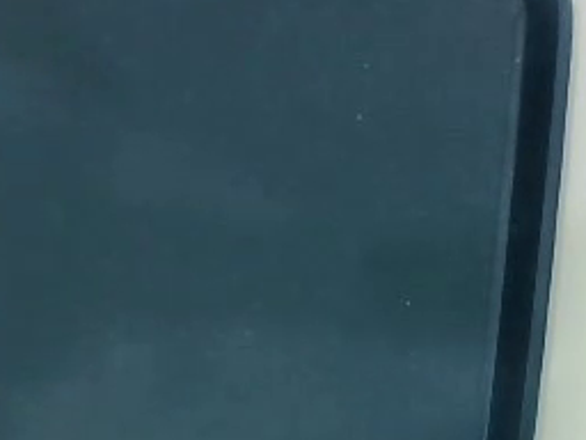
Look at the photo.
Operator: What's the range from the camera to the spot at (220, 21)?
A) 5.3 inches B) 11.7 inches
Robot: B
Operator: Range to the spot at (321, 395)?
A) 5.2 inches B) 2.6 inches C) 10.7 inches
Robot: C
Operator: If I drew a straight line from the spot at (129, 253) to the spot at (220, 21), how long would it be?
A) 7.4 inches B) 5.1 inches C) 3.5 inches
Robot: C
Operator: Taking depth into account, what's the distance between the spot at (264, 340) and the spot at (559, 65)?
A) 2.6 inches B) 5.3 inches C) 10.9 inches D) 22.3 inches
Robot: B
